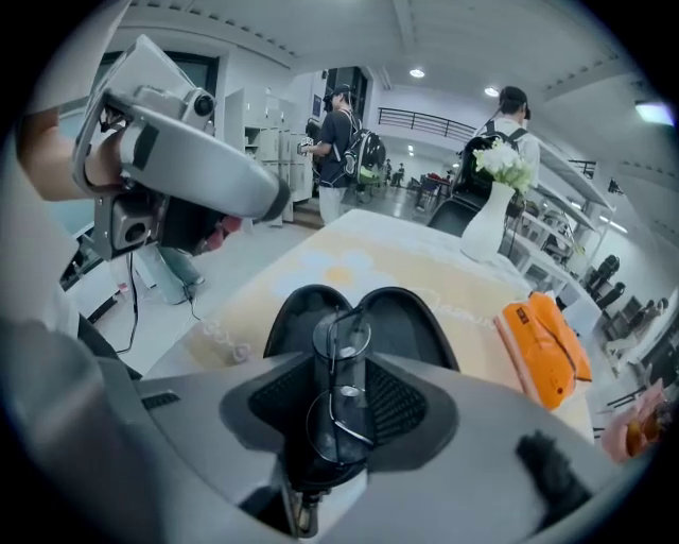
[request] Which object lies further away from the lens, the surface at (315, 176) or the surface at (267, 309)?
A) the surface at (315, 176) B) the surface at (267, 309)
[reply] A) the surface at (315, 176)
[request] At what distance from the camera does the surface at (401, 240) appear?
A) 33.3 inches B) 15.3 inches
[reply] B) 15.3 inches
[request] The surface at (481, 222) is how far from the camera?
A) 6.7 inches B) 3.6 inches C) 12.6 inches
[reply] C) 12.6 inches
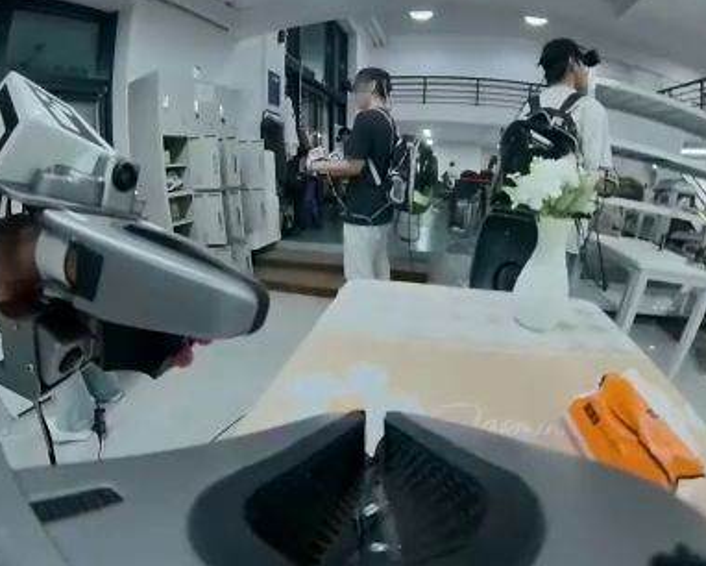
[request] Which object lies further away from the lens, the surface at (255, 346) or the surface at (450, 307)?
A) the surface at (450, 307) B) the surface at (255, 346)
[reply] B) the surface at (255, 346)
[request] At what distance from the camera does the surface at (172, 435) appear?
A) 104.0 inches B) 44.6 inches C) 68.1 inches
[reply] B) 44.6 inches
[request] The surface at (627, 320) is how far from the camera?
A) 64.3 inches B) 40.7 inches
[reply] B) 40.7 inches
